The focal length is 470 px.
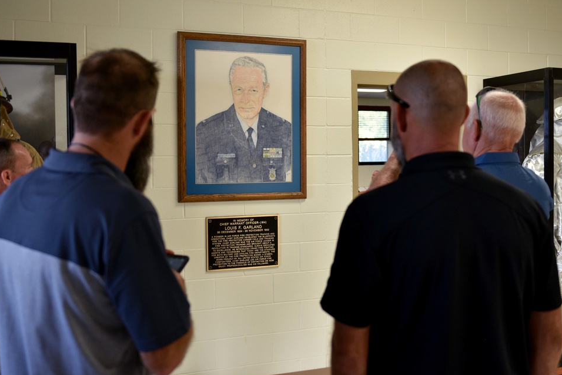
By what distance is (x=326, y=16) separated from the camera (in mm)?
3506

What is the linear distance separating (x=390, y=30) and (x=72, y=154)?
10.1ft

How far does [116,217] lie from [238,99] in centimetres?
237

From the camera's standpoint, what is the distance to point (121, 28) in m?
3.10

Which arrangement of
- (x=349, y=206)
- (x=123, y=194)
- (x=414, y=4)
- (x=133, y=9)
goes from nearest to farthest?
(x=123, y=194), (x=349, y=206), (x=133, y=9), (x=414, y=4)

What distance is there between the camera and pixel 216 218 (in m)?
3.29

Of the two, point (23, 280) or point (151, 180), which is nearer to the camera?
point (23, 280)

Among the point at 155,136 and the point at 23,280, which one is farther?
the point at 155,136

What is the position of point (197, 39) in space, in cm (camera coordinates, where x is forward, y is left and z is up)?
(321, 57, 101)

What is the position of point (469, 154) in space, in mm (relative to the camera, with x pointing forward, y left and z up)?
(1302, -520, 90)

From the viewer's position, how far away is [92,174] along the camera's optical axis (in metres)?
1.12

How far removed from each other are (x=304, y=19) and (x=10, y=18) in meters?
1.94

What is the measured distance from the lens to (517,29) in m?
4.00

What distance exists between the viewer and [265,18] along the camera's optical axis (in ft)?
11.1

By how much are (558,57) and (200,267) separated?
354cm

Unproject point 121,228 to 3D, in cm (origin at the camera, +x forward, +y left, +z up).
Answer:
(106, 36, -9)

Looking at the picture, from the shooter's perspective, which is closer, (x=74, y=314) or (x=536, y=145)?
(x=74, y=314)

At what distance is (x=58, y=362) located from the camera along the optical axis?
113 centimetres

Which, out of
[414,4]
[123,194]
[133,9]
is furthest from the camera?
[414,4]

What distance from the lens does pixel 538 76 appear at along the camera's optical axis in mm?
3379

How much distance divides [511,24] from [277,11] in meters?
2.06

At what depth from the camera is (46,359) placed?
1.13 metres

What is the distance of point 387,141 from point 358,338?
6824 millimetres
